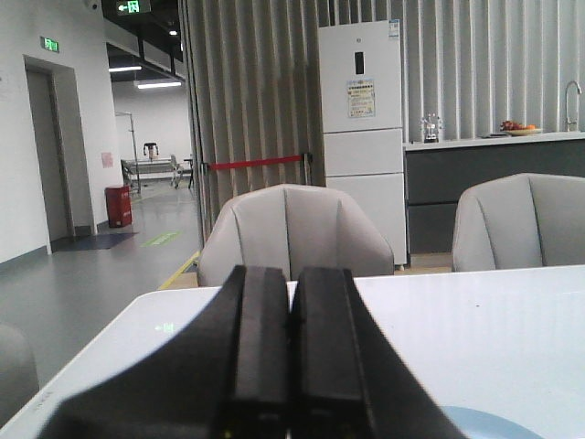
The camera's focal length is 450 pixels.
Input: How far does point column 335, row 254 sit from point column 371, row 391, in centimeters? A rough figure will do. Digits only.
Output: 109
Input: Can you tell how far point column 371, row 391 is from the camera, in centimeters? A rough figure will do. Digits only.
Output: 7
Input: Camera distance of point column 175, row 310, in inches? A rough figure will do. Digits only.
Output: 32
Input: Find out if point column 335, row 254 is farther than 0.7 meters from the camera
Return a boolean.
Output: True
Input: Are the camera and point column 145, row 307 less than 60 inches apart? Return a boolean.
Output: True
